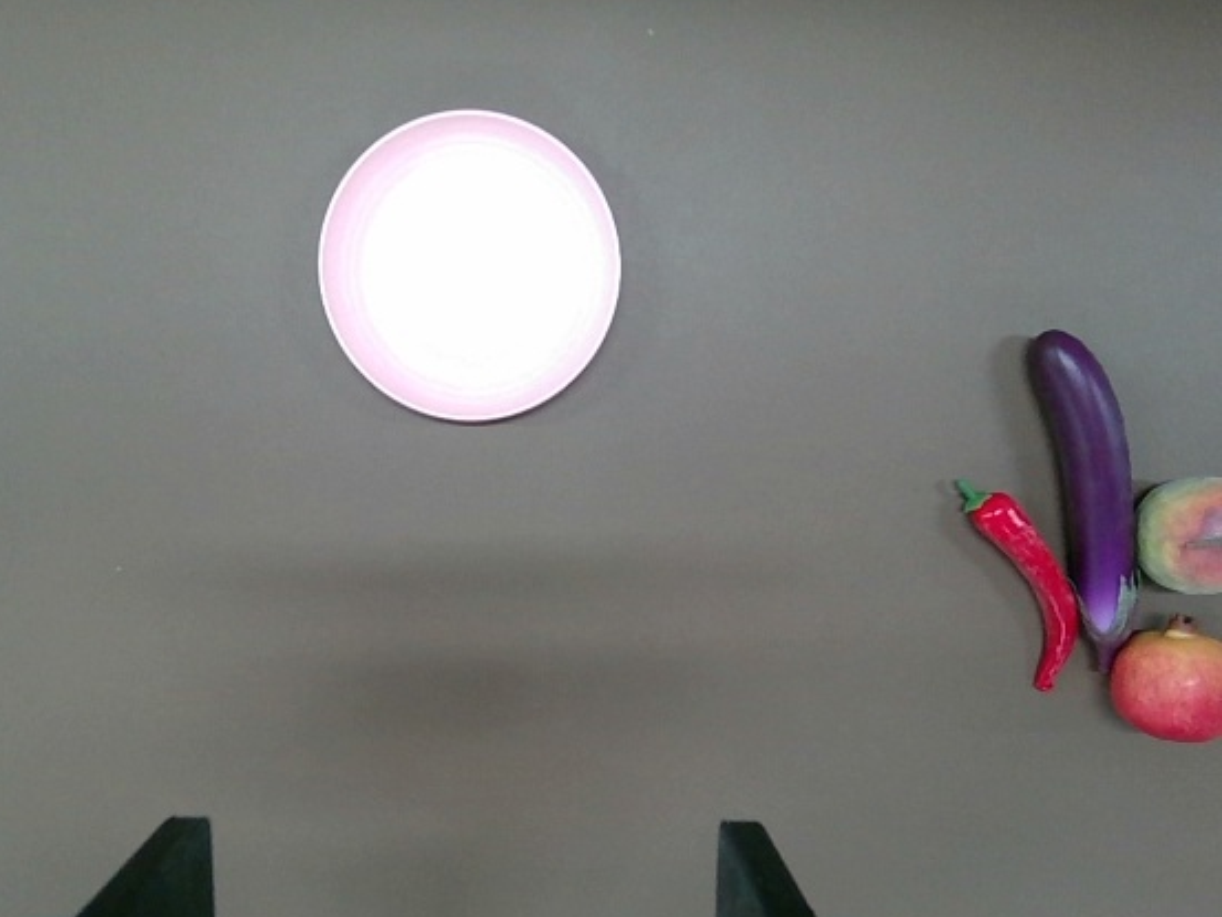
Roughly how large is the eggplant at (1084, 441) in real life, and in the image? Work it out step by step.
Physical size ≈ 22.4 cm
Opposite edges: (1063, 332), (1124, 642)
Size in pixels = sqrt((1124 - 1063)^2 + (642 - 332)^2) = 316 px
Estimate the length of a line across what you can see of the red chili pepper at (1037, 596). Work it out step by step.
Physical size ≈ 13.3 cm
Opposite edges: (996, 494), (1064, 662)
Size in pixels = sqrt((1064 - 996)^2 + (662 - 494)^2) = 181 px
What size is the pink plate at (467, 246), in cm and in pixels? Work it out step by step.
Physical size ≈ 19.8 cm
Opposite edges: (361, 157), (578, 375)
Size in pixels = sqrt((578 - 361)^2 + (375 - 157)^2) = 308 px
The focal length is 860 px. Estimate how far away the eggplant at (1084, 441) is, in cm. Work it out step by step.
Distance from the camera = focal length * physical size / size in pixels = 860 * 22.4 / 316 = 61.0 cm
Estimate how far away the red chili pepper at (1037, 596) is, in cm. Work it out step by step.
Distance from the camera = focal length * physical size / size in pixels = 860 * 13.3 / 181 = 63.2 cm
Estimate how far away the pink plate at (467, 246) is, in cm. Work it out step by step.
Distance from the camera = focal length * physical size / size in pixels = 860 * 19.8 / 308 = 55.3 cm
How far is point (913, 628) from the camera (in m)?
0.62
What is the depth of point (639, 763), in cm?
64.0
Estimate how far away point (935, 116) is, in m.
0.57
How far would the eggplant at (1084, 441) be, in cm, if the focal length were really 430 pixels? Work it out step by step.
Distance from the camera = focal length * physical size / size in pixels = 430 * 22.4 / 316 = 30.5 cm
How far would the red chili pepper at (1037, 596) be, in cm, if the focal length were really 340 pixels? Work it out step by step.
Distance from the camera = focal length * physical size / size in pixels = 340 * 13.3 / 181 = 25.0 cm
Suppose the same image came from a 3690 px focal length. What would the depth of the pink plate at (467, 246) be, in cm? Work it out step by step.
Distance from the camera = focal length * physical size / size in pixels = 3690 * 19.8 / 308 = 237.2 cm
